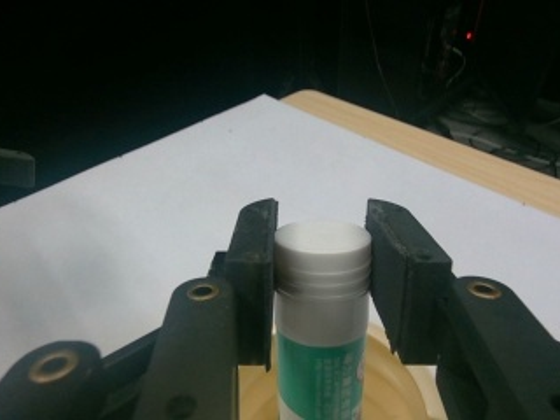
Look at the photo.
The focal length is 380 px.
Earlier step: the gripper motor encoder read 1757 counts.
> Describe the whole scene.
A dark gripper holds a glue stick with a white cap and a green label between its two jaws. Below it is a pale yellowish round object, on a white surface with a light wood edge. The background is dark, with some cables and a small red light at the upper right.
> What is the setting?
It is a white tabletop or sheet with a light wood edge in a dark room.
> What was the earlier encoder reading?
1757 counts
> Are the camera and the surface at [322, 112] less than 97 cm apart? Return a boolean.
True
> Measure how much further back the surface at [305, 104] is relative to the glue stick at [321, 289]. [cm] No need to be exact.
53 cm.
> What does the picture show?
A black two-jaw gripper is holding a white-capped tube with a green label above a white surface.
